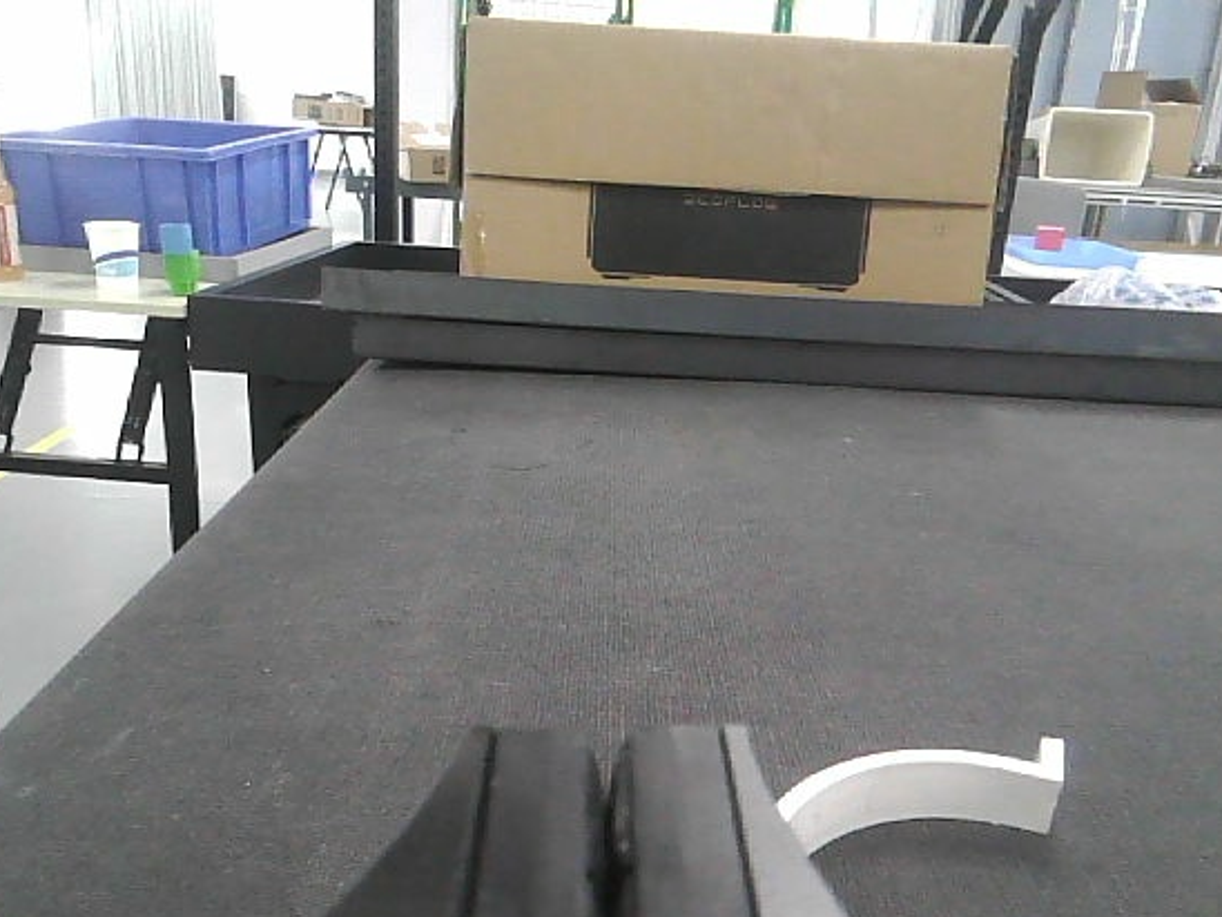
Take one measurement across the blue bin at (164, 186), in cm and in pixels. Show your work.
Real size ~ 43.1 cm
Edge pixels: (10, 179), (308, 194)
Size in the image = sqrt((308 - 10)**2 + (194 - 179)**2) = 298 px
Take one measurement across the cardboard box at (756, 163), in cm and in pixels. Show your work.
Real size ~ 45.2 cm
Edge pixels: (464, 148), (998, 177)
Size in the image = sqrt((998 - 464)**2 + (177 - 148)**2) = 535 px
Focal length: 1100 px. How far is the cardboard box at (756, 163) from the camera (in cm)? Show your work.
Depth = focal length * real size / size in the image = 1100 * 45.2 / 535 = 92.9 cm
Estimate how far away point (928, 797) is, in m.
0.383
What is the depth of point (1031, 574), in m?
0.596
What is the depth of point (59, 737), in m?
0.413
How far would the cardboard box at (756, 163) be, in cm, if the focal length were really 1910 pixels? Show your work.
Depth = focal length * real size / size in the image = 1910 * 45.2 / 535 = 161.4 cm
